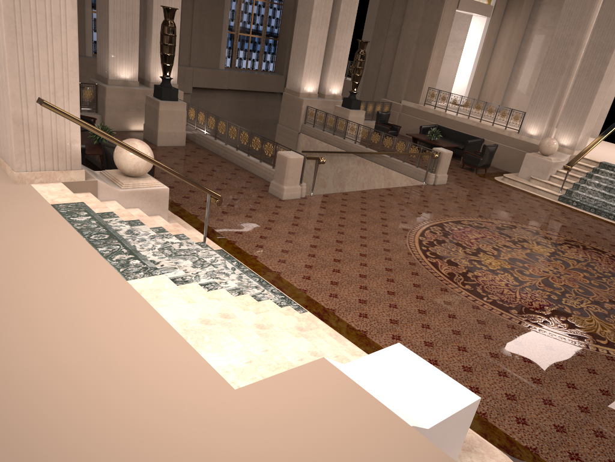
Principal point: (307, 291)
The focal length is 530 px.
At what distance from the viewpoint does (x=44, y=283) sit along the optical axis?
4.03 metres

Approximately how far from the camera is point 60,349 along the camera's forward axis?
336cm

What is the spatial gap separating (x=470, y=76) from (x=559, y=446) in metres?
19.3

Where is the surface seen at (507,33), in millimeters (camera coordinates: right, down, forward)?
(7710, -9962, 20428)

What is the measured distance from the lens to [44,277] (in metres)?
4.10

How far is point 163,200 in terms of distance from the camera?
6985mm

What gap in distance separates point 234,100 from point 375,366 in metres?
20.7

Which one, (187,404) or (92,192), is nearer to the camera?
(187,404)

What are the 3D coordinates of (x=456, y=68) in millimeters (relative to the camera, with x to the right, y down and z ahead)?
(6498, -9731, 23131)

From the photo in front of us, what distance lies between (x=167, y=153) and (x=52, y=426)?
9.59 meters

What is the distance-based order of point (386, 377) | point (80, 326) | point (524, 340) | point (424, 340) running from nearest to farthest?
point (80, 326), point (386, 377), point (424, 340), point (524, 340)

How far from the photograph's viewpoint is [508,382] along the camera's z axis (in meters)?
5.71

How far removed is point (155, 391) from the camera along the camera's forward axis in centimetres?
316

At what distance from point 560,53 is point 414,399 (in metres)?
14.4

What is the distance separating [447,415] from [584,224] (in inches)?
407

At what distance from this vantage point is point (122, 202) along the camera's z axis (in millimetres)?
6620

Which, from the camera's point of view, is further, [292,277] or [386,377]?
[292,277]

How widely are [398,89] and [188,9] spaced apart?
818 cm

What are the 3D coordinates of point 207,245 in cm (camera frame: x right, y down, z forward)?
(-129, -60, 681)

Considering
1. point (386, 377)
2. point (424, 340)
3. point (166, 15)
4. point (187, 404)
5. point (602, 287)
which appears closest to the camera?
point (187, 404)

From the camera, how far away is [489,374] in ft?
19.0

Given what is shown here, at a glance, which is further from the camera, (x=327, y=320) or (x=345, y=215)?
(x=345, y=215)

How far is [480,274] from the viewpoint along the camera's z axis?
8.37 m
